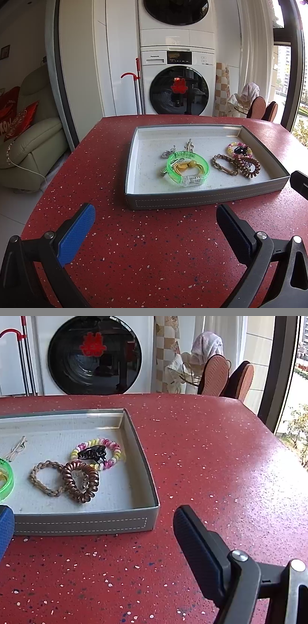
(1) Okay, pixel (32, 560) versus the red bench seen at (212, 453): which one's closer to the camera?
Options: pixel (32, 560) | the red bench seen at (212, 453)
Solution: pixel (32, 560)
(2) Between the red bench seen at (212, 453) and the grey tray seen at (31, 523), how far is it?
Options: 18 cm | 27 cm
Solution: 27 cm
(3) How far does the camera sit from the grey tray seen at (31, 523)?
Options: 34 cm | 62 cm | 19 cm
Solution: 19 cm
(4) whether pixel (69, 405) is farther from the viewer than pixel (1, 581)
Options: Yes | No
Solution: Yes
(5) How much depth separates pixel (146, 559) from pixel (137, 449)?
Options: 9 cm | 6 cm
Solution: 9 cm
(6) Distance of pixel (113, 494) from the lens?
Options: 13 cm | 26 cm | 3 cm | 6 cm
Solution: 26 cm
